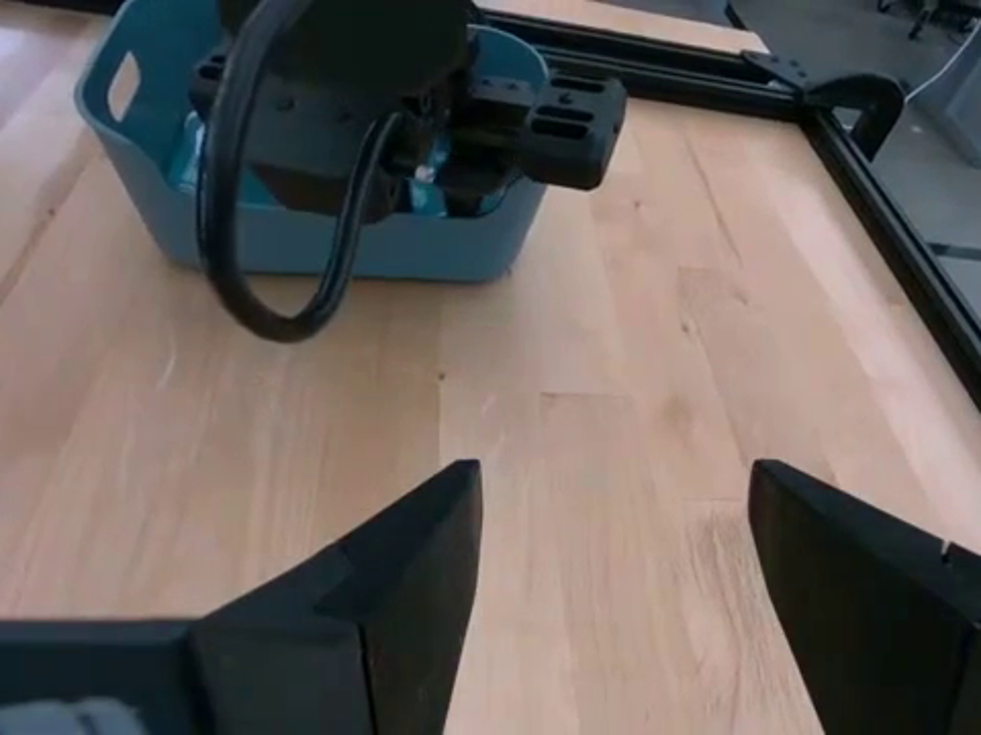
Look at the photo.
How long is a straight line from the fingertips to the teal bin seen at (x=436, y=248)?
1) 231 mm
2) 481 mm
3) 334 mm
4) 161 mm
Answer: 1
